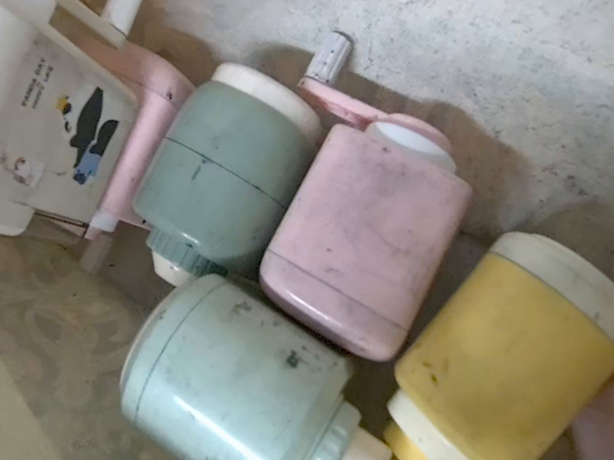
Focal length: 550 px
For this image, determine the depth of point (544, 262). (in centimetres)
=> 17.1 centimeters, roughly.
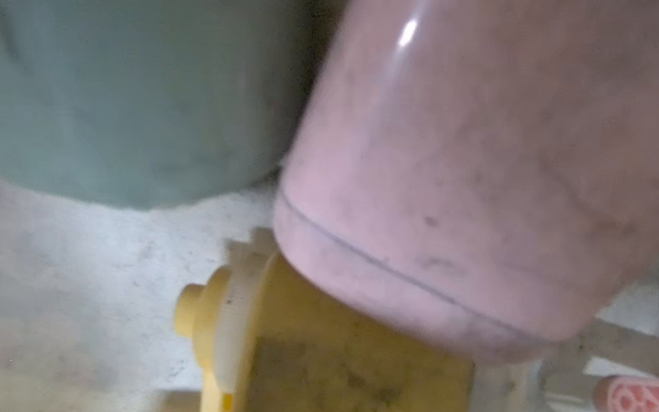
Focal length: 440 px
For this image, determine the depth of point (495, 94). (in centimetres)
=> 6.4 centimeters, roughly.
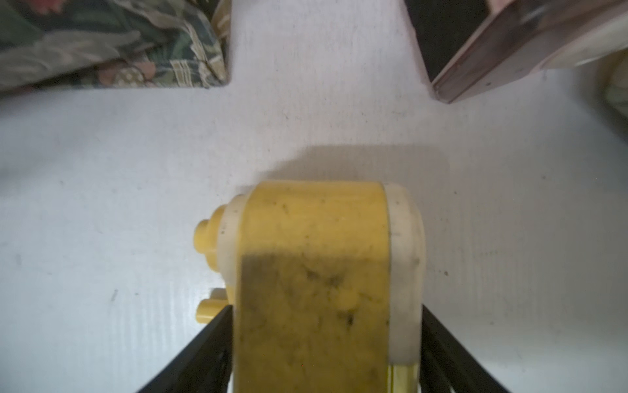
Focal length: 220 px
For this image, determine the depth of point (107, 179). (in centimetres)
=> 11.8 centimeters, roughly.
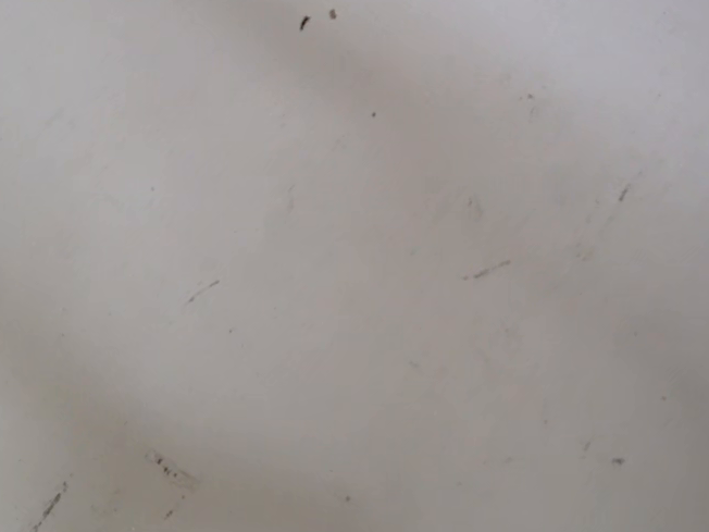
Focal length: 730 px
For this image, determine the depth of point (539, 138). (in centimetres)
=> 24.0 centimeters, roughly.
